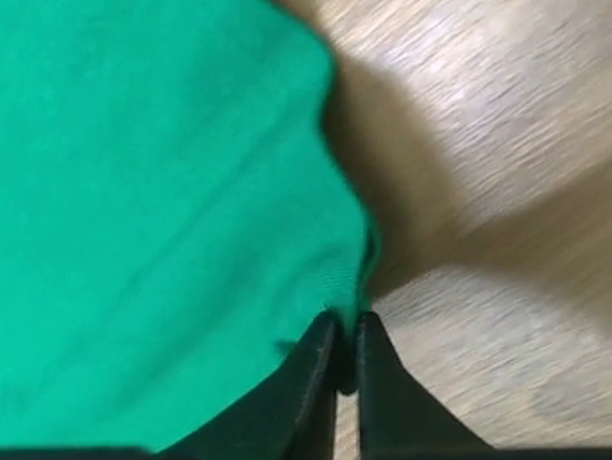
Q: Give me the fingertip distance to the green cloth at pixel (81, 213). No need to be exact.
A: About 0.10 m
